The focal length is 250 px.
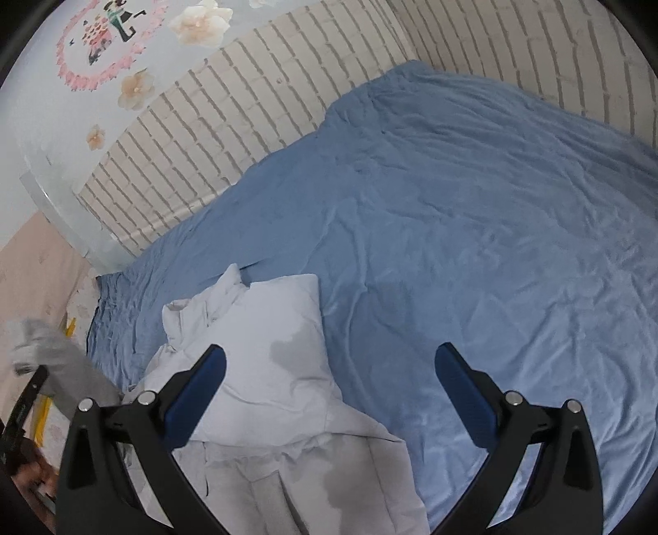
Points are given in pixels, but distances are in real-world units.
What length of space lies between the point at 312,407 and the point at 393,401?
85 millimetres

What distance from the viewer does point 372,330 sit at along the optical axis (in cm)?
31.6

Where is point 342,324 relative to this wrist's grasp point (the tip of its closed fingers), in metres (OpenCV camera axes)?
(0.018, 0.035, 0.214)

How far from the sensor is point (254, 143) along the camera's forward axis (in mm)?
1001

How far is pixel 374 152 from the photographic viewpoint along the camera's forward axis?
1.978 ft

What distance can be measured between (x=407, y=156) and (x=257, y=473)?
633mm

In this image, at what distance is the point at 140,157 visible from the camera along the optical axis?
34.83 inches

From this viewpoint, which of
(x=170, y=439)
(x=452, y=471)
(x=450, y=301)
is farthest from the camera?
(x=450, y=301)

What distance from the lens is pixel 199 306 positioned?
0.45 metres

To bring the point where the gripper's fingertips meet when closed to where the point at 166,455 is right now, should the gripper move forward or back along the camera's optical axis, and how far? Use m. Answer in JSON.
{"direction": "back", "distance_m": 0.088}

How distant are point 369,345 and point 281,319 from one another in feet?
0.37

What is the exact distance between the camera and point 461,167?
0.42 meters

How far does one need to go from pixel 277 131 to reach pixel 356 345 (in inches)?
39.72

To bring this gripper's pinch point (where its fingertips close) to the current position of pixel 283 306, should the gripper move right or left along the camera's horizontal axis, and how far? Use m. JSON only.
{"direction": "left", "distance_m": 0.057}

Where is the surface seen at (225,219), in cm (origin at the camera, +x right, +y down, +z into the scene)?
(-35.2, -17.8, 81.4)

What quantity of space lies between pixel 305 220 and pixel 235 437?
1.474 feet

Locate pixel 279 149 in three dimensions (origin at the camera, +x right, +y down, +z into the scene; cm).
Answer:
(-22.0, -55.0, 103.9)

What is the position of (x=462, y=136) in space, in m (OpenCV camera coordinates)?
(0.306, -0.307, 0.462)

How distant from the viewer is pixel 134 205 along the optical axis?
1028 millimetres

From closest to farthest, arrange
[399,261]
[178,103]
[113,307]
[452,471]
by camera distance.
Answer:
[452,471]
[399,261]
[178,103]
[113,307]

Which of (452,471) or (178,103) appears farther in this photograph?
(178,103)

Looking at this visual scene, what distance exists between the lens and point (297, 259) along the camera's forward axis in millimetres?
484

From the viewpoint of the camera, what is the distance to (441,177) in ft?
1.40

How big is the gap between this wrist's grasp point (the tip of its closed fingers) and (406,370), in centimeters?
16.8

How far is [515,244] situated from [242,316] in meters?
0.38

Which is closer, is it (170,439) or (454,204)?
(170,439)
